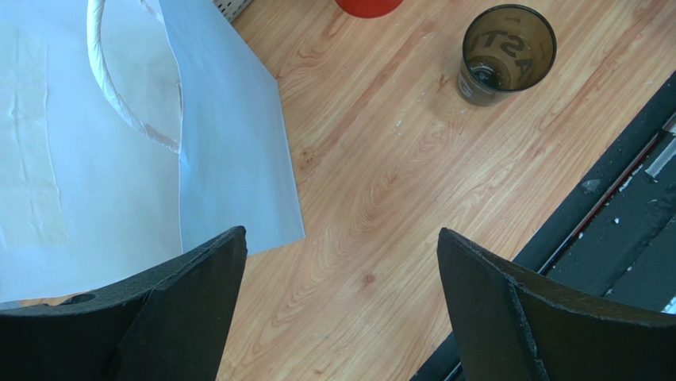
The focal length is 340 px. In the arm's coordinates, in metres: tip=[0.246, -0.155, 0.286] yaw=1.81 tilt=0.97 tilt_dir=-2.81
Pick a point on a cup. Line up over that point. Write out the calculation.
Cup: at (510, 39)
Going straight down, the gripper lands at: (370, 227)
Gap right in the picture ≈ 0.155 m
Gap up in the picture ≈ 0.209 m
Picture right, in the arm's axes = (cos(yaw), sin(yaw)) = (cos(1.81), sin(1.81)) = (-0.237, 0.972)
Picture up, in the arm's axes = (-sin(yaw), cos(yaw)) = (-0.972, -0.237)
Move = gap right * picture right + gap up * picture up = 0.155 * (-0.237, 0.972) + 0.209 * (-0.972, -0.237) = (-0.240, 0.101) m
Target = tip + move = (0.246, -0.155) + (-0.240, 0.101) = (0.006, -0.054) m
Distance to move = sqrt((-0.240)^2 + 0.101^2) = 0.260 m
Already lined up (within 0.02 m)? 0.260 >= 0.02, so no
